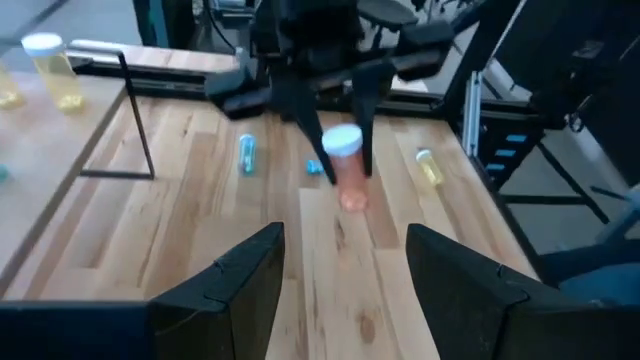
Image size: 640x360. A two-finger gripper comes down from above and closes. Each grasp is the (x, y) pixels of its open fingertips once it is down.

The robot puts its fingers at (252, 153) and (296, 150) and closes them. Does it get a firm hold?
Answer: No

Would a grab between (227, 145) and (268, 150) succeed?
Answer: Yes

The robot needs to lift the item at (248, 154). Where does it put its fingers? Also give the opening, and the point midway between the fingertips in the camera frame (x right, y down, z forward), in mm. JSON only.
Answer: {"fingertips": [[233, 156], [261, 157]], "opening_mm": 41, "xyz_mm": [-113, -39, 490]}

